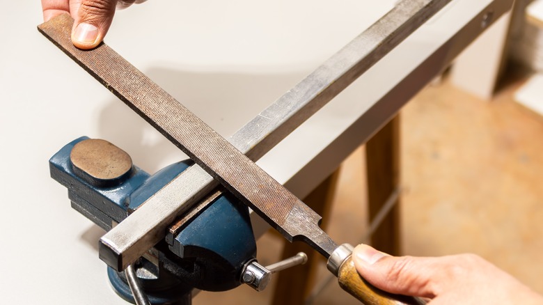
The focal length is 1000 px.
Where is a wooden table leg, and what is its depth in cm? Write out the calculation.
Position in the image: (385, 184)
Opposite edges: (385, 126), (385, 251)
Apparent span = 251 - 126 = 125 px
Real span: about 18.0 cm
Distance = focal length * real span / apparent span = 1000 * 18.0 / 125 = 144.0 cm
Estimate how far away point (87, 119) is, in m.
1.00
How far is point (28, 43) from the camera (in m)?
1.09
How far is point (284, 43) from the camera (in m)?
1.11
